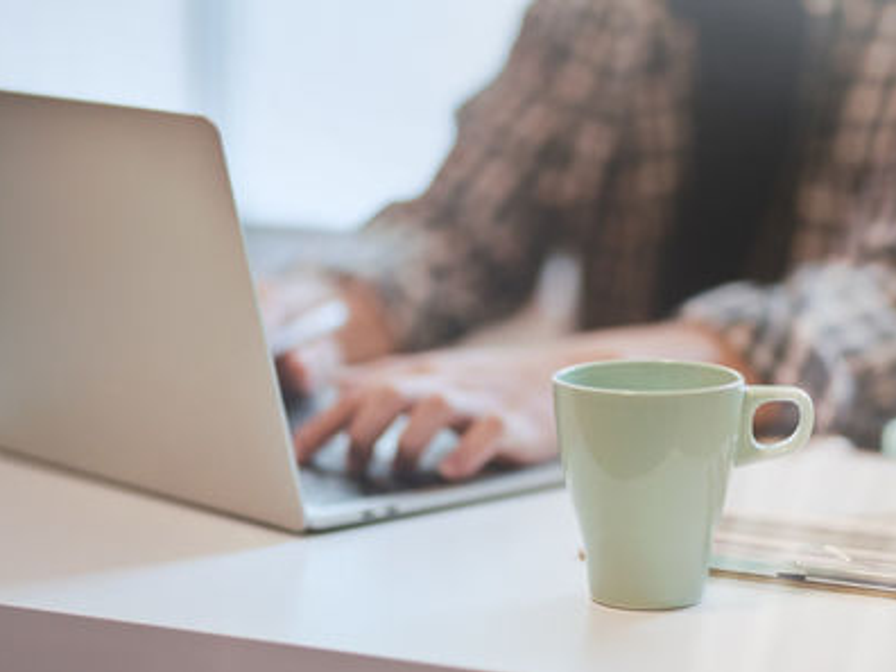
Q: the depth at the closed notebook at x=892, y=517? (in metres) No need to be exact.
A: About 0.99 m
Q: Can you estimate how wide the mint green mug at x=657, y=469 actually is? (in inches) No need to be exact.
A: About 3 in
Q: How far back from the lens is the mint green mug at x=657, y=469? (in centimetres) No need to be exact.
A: About 85 cm
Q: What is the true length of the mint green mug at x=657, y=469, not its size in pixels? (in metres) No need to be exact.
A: About 0.11 m
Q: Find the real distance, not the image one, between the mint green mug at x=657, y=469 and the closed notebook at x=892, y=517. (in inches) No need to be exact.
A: About 7 in
